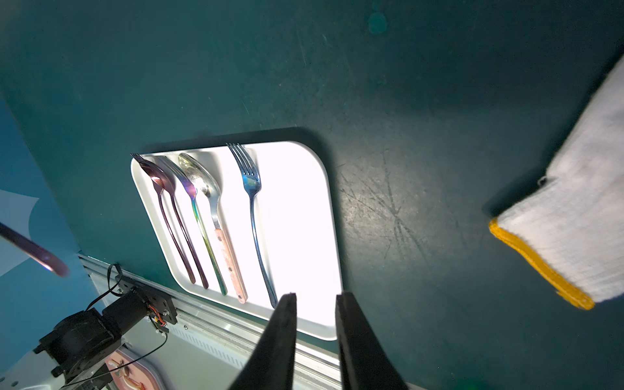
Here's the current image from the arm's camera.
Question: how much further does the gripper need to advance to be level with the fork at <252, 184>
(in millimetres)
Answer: Around 149 mm to go.

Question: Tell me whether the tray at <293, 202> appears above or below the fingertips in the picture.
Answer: The tray at <293, 202> appears above the fingertips in the picture.

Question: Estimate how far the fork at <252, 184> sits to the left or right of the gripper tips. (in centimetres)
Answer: Just about 6.8 cm to the left.

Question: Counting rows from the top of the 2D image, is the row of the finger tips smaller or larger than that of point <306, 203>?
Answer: The row number is larger for the finger tips.

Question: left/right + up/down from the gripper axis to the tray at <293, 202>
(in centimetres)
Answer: Move 2.3 cm to the left and 2.2 cm down.

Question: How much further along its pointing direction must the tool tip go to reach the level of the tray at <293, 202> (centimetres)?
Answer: I'd say 13.1 cm.

